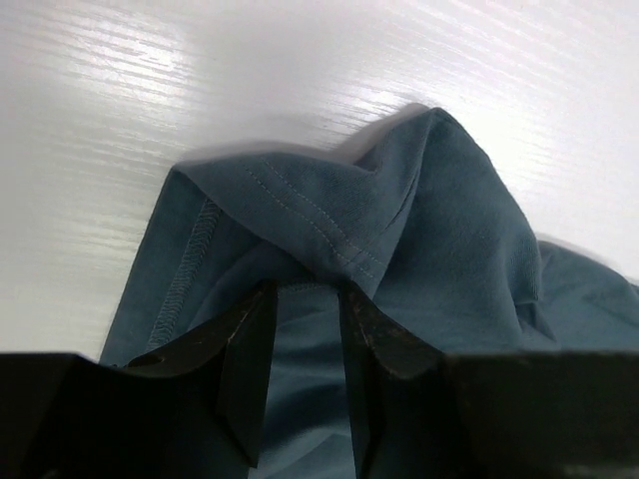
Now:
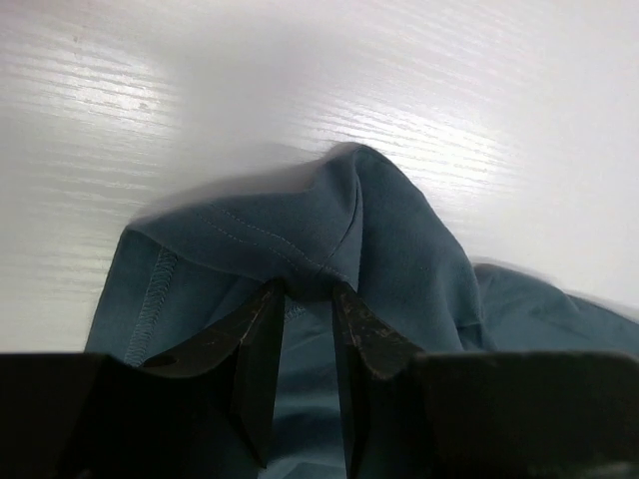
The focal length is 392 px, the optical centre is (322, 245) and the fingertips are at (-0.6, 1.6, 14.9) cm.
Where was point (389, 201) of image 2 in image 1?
[451, 164]
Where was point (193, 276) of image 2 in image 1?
[236, 232]
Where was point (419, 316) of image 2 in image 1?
[476, 290]
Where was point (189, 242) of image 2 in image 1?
[234, 198]
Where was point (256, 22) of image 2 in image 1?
out of view
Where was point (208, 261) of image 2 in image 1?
[249, 223]
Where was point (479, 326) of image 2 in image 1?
[533, 306]
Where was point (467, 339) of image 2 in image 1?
[521, 318]
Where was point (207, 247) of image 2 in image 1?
[251, 208]
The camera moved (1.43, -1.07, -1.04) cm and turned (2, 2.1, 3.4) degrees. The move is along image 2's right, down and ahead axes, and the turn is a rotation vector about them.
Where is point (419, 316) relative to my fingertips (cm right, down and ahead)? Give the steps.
Match in image 1: (476, 290)
Lens distortion: small
Corrected for the turn = (476, 290) rotated by (-2, -2.1, -3.4) degrees = (463, 294)
Shift in x = 463 - 419 = 44 px
Pixels from centre = 463 - 322 = 141 px
Depth = (focal length * move right - pixels from centre * move ahead) / shift = (392 * 1.43 - 141 * (-1.04)) / 44 = (560.56 - (-146.64)) / 44 = 707.2 / 44 = 16.1 cm
Right of the camera = (x - centre x) * depth / focal length = (419 - 322) * 16.1 / 392 = 4.0 cm
Down from the camera = (y - centre y) * depth / focal length = (316 - 245) * 16.1 / 392 = 2.9 cm
Offset = (right, down, depth) - fingertips = (4.0, 2.9, 16.1) - (-0.6, 1.6, 14.9) = (4.6, 1.3, 1.2) cm
If I closed now, would that point be between the fingertips? maybe
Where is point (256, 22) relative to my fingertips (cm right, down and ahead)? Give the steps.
Match in image 1: out of view, so can't triangulate
Depth by eye: about 13.3 cm
Right of the camera = (x - centre x) * depth / focal length = (256 - 322) * 13.3 / 392 = -2.2 cm
Down from the camera = (y - centre y) * depth / focal length = (22 - 245) * 13.3 / 392 = -7.6 cm
Offset = (right, down, depth) - fingertips = (-2.2, -7.6, 13.3) - (-0.6, 1.6, 14.9) = (-1.6, -9.2, -1.6) cm
If I closed now, would that point be between the fingertips? no
